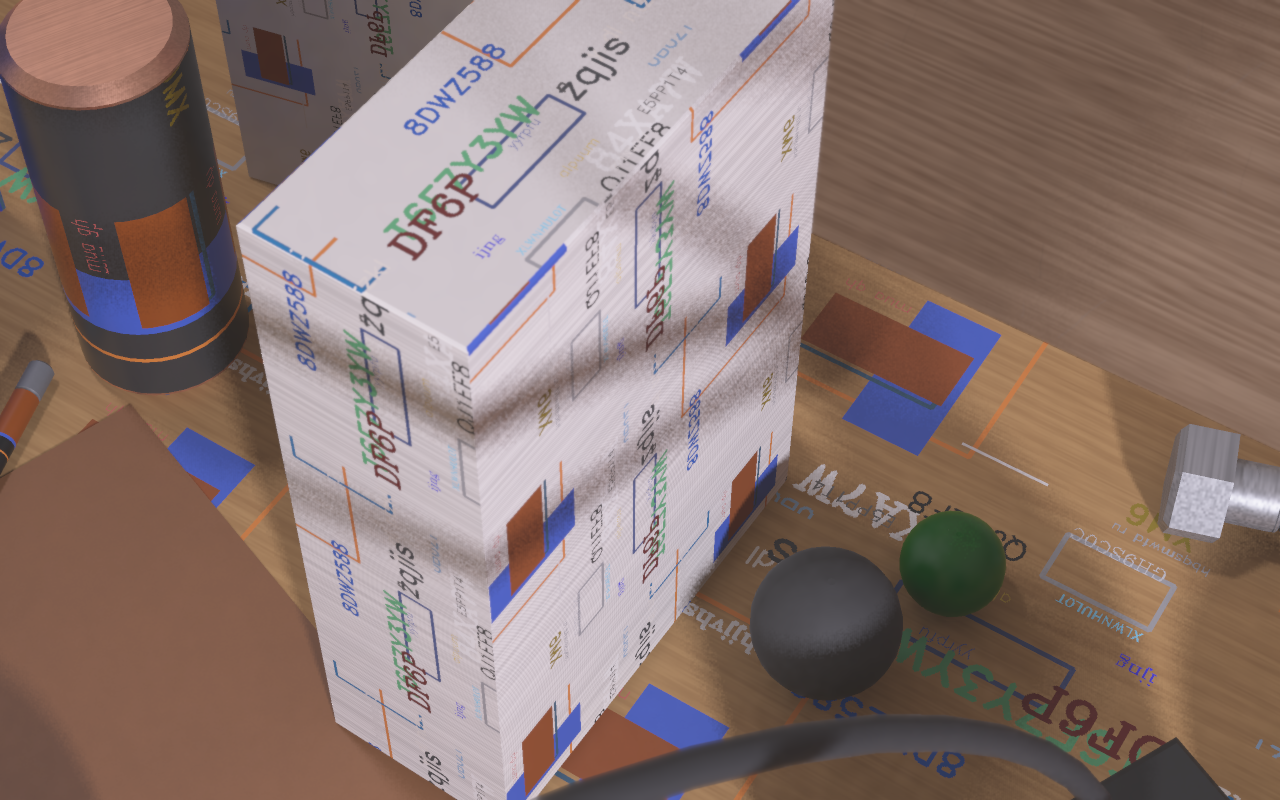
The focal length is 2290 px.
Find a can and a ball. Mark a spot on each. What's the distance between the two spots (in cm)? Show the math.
Can: pixel (127, 186), depth ≈ 63.7 cm
Ball: pixel (952, 563), depth ≈ 64.6 cm
Difference in the image plane ≈ 25.3 cm
Depth difference = 64.6 − 63.7 = 0.9 cm
Straight-line distance = √(difference in the image plane² + depth difference²) = √(25.3² + 0.9²) = 25.3 cm
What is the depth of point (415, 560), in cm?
53.9
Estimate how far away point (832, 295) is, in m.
0.742
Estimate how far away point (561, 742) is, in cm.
62.7
